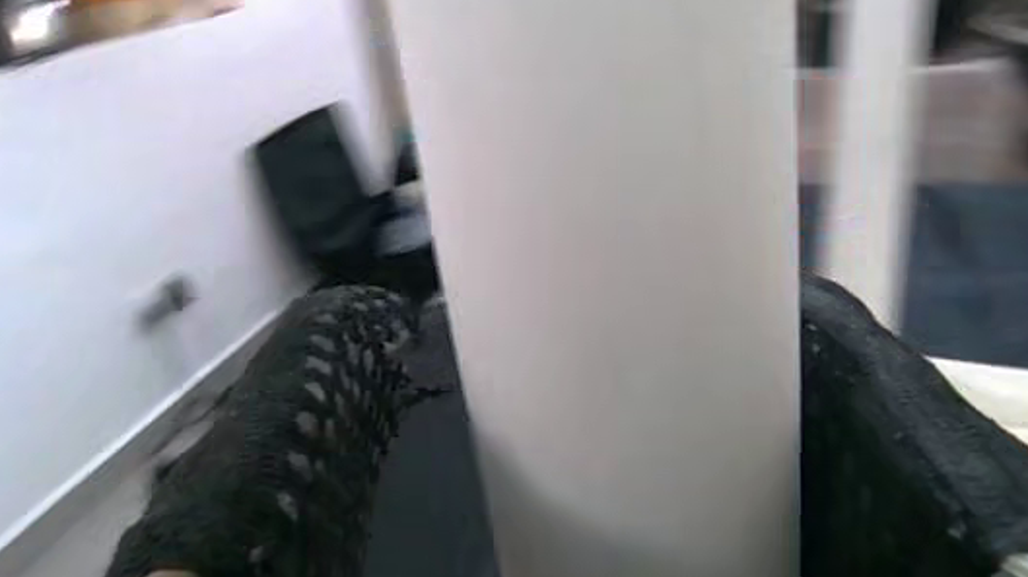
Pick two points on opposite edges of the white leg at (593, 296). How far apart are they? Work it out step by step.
Real size ≈ 2.9 cm
Endpoints: (449, 299), (796, 293)
Size in pixels = sqrt((796 - 449)^2 + (299 - 293)^2) = 347 px
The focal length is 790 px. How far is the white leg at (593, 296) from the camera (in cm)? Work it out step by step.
Depth = focal length * real size / size in pixels = 790 * 2.9 / 347 = 6.6 cm
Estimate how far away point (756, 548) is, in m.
0.07
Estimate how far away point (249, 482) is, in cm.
6.2
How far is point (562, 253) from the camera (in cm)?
6.1
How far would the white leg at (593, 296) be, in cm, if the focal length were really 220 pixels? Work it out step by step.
Depth = focal length * real size / size in pixels = 220 * 2.9 / 347 = 1.8 cm
